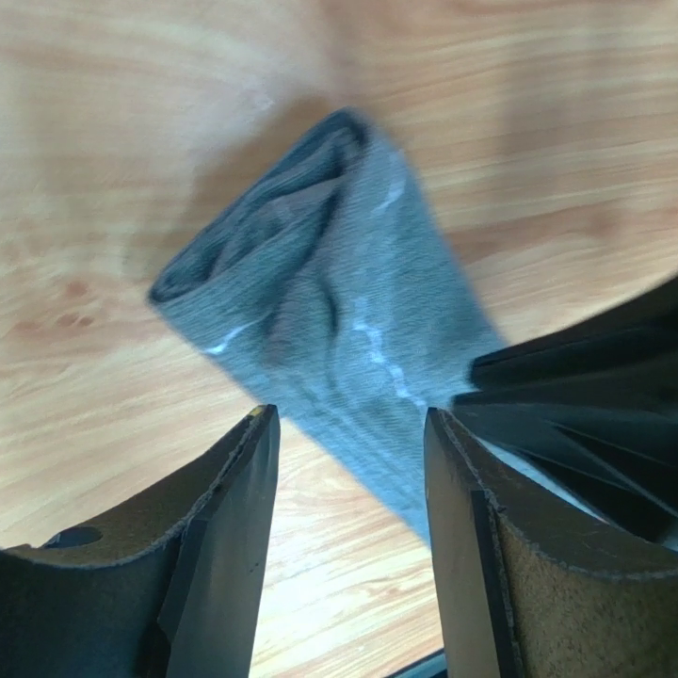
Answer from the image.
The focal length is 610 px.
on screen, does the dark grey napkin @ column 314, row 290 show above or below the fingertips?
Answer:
above
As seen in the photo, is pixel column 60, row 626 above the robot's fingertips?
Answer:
no
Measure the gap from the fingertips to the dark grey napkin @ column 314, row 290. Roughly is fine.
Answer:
around 7 cm
